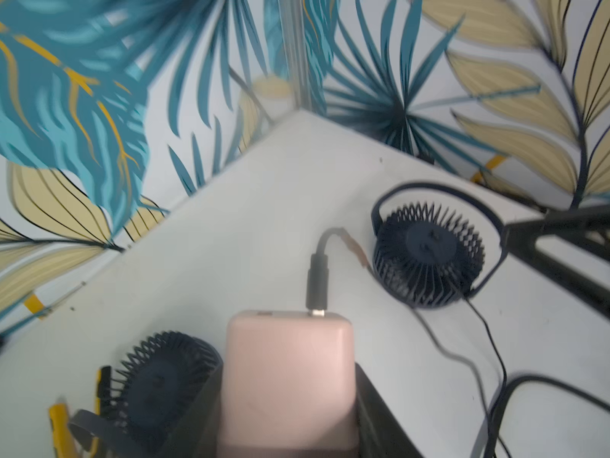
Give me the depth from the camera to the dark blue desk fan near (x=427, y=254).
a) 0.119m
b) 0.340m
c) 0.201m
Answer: b
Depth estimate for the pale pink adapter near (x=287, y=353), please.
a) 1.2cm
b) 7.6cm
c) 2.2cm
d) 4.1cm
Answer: b
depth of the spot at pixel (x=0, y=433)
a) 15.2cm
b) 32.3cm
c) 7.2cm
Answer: b
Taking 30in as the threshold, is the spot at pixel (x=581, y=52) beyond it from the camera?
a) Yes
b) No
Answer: b
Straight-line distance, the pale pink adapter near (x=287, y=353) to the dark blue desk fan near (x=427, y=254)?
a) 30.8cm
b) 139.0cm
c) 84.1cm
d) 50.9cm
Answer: a
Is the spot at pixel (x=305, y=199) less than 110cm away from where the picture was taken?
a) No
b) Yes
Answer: b
